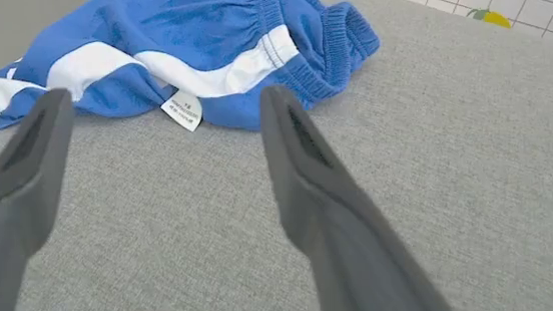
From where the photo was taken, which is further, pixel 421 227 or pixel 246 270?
pixel 421 227

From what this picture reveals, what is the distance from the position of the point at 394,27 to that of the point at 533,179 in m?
0.18

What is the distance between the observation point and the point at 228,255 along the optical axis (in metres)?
0.25

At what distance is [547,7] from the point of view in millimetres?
935

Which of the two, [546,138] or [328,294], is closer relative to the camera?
[328,294]

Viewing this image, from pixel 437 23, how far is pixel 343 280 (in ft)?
1.44

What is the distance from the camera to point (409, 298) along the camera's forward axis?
0.07 m

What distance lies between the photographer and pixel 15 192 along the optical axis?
7.5 centimetres

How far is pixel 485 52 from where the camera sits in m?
0.44

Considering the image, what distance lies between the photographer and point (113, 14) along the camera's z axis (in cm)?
32.9

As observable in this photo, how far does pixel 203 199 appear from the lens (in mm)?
270

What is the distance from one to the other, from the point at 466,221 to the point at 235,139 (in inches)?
4.96

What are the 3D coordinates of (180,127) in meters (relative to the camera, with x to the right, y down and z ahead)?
(-0.059, -0.017, 0.306)

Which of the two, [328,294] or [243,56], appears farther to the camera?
[243,56]

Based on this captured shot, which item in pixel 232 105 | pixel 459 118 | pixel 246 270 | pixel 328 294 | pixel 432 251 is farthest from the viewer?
pixel 459 118

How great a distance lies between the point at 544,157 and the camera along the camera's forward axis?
34.2cm

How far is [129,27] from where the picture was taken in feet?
1.04

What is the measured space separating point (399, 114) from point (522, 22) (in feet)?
2.37

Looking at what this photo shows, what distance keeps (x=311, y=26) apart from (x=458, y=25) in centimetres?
20.4

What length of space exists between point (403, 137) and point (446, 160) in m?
0.03

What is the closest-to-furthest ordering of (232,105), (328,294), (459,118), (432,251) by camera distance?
1. (328,294)
2. (432,251)
3. (232,105)
4. (459,118)

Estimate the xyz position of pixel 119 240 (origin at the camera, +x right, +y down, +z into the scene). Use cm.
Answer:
(-7.8, 4.3, 24.5)

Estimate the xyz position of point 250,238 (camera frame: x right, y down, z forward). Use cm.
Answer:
(-1.4, 4.0, 25.9)
